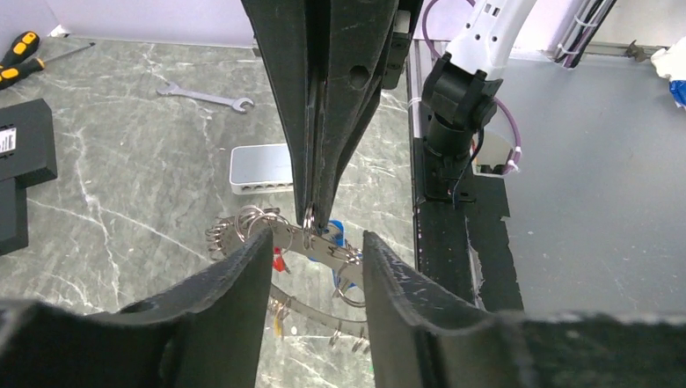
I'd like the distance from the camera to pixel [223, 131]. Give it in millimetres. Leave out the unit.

583

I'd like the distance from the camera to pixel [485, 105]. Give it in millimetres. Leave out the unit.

453

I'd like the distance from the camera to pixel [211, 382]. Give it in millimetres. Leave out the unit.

73

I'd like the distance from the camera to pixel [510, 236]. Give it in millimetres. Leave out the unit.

488

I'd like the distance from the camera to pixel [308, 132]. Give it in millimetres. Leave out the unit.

154

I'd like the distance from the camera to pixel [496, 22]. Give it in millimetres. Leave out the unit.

407

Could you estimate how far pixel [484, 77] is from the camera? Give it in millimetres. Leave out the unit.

429

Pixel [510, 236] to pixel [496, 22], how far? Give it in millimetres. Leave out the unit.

256

